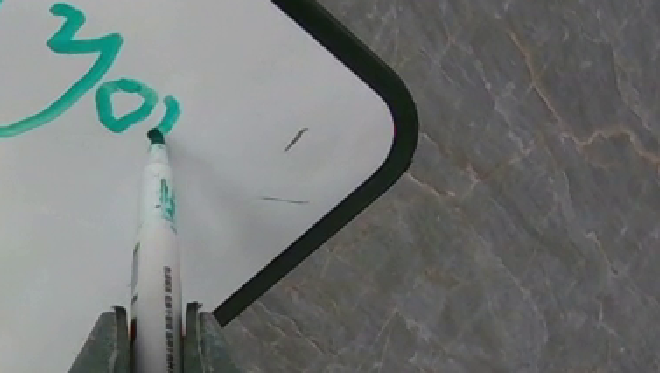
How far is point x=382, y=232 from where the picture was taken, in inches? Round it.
15 inches

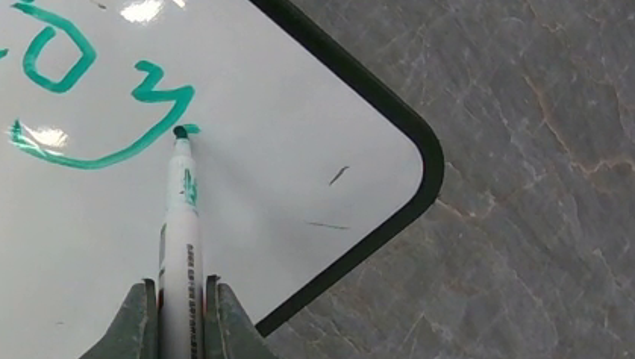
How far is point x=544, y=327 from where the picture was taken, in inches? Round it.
17 inches

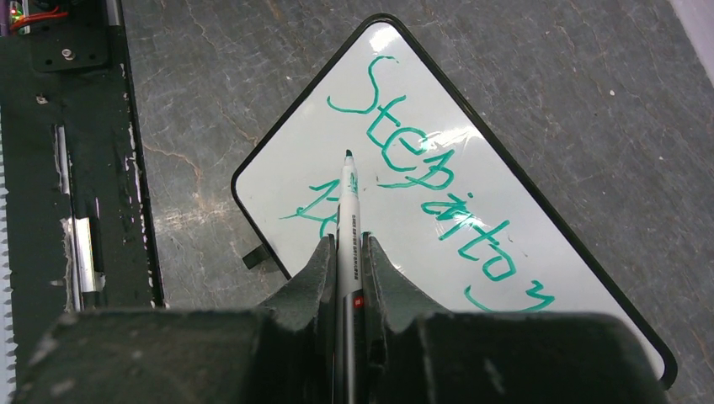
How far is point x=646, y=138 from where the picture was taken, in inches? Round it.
17 inches

